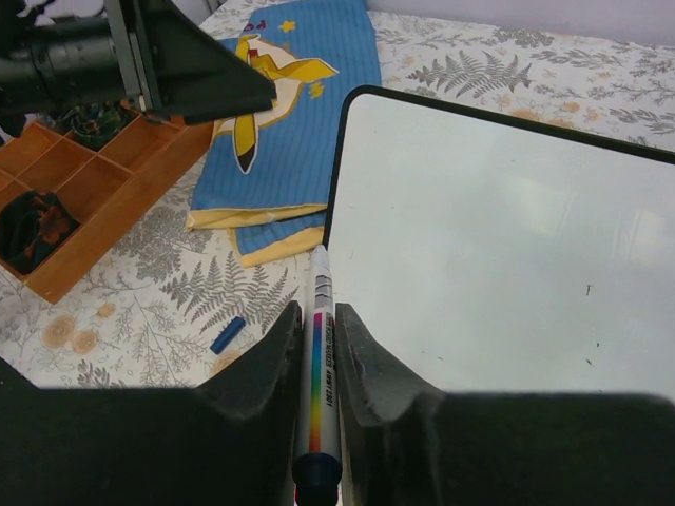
What is the distance between the camera and the spot at pixel <256, 148>? Round it. Tell me briefly.
It's 57 cm away.
If I'm looking through this camera, how far away is the spot at pixel <64, 37>? Round it. Tell me briefly.
About 29 cm.
Depth to the spot at pixel <330, 23>, please. Round it. Tell me briefly.
It's 70 cm away.
